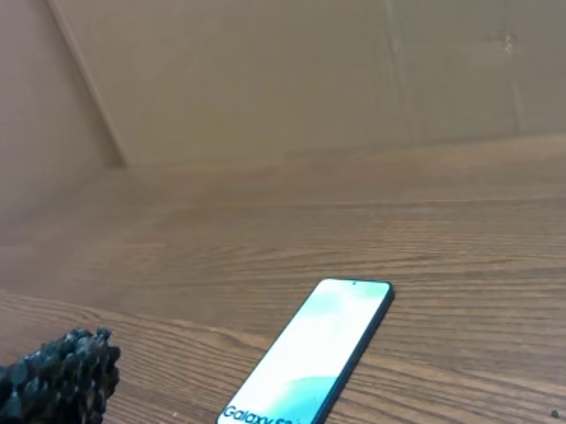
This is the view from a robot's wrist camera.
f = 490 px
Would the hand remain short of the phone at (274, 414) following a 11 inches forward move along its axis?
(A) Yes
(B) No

B

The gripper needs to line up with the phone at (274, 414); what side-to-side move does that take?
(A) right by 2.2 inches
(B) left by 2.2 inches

B

